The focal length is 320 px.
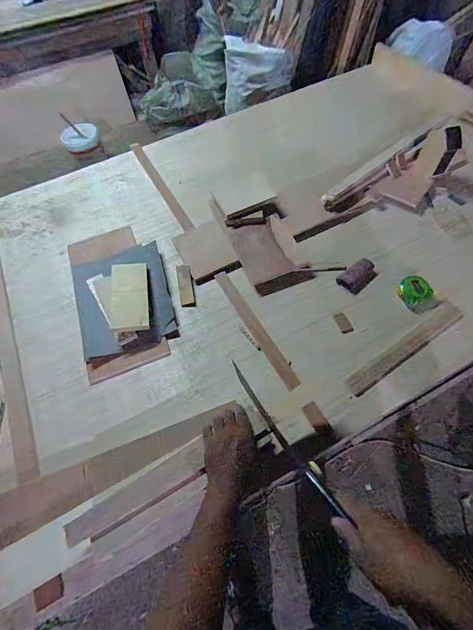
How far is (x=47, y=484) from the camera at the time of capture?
2.094 feet

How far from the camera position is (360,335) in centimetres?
75.0

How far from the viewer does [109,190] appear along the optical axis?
1.083 m

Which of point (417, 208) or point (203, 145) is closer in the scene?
point (417, 208)

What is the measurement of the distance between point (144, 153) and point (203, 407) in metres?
0.941

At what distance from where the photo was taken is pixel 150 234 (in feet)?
3.121

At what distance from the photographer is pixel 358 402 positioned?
2.205 feet

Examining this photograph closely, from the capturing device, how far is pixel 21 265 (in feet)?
2.967

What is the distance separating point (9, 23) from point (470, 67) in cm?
249.9

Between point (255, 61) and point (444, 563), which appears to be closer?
point (444, 563)

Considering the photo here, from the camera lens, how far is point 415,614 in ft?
1.075

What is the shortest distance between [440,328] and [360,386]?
24.2 centimetres

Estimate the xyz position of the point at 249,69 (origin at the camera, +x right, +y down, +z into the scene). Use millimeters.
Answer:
(72, -1323, 1715)

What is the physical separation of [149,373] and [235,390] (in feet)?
0.668

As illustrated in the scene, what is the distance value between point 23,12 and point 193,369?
7.920 feet

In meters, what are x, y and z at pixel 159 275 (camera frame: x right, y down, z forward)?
(-0.207, -0.106, 0.853)

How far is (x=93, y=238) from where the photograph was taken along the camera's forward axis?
3.131 ft

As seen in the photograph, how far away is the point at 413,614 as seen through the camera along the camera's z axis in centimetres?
32.8

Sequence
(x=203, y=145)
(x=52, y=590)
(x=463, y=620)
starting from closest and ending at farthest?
(x=463, y=620), (x=52, y=590), (x=203, y=145)

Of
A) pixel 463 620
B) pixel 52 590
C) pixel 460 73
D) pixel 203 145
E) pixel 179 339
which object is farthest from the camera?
pixel 460 73

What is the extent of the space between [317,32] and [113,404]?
2101 mm

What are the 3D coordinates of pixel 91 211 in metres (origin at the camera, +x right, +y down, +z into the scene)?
(-0.467, -0.334, 1.023)

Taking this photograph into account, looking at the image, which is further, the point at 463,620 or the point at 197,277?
the point at 197,277
